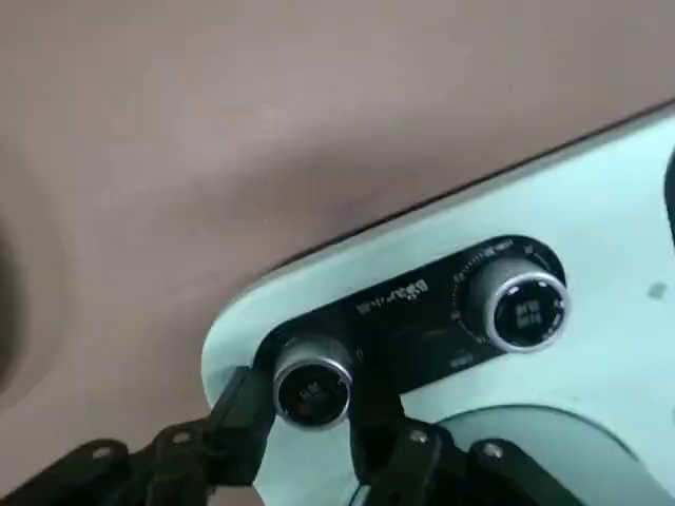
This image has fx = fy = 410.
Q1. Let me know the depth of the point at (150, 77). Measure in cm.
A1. The point at (150, 77) sits about 19.3 cm away.

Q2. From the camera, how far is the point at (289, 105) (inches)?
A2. It's 7.8 in away.

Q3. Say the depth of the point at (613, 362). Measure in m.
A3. It's about 0.174 m away.

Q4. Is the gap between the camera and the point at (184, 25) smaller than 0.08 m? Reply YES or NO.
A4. NO.

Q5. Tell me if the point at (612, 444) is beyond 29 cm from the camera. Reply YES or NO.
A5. NO.

